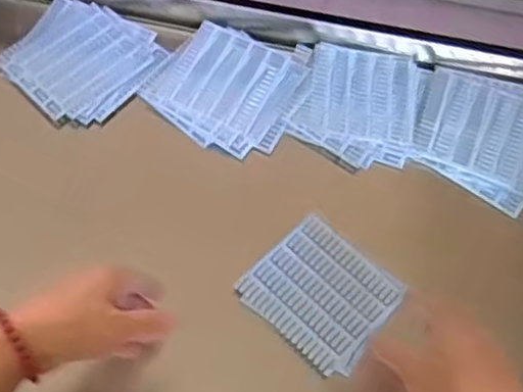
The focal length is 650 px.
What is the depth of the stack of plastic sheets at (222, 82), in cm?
67.7
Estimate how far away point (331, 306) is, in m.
0.564
